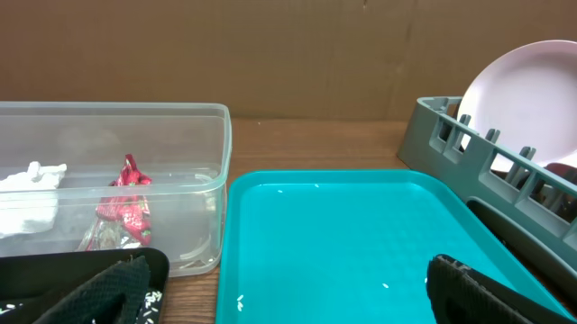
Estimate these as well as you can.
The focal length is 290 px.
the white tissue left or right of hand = left
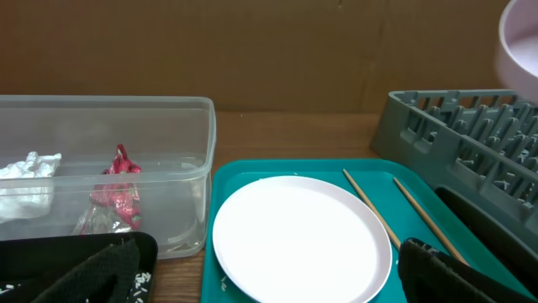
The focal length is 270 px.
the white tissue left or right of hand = left
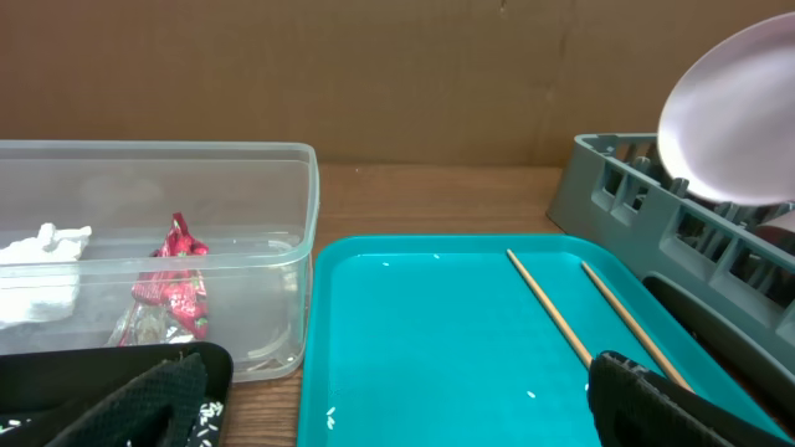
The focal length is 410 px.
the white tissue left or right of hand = left
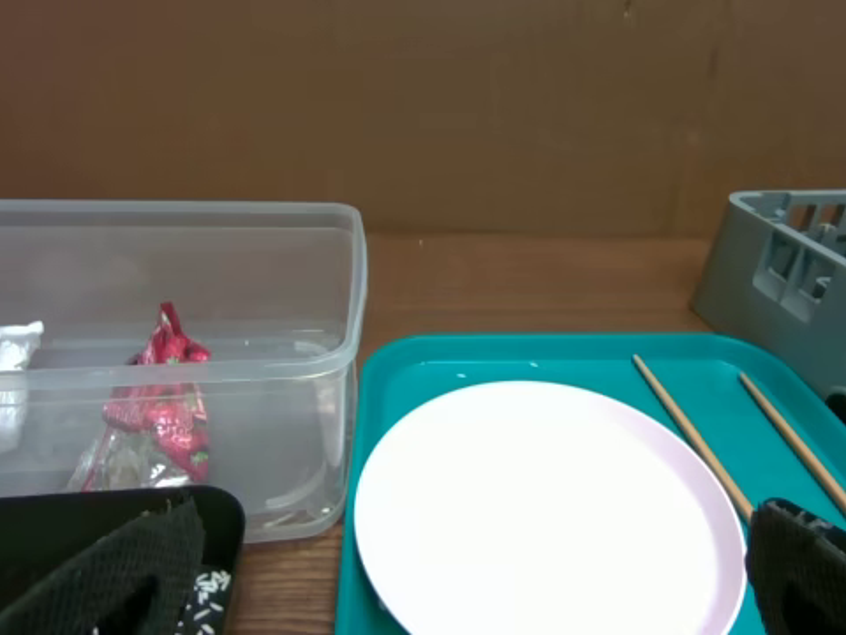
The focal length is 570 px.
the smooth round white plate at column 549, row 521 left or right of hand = right
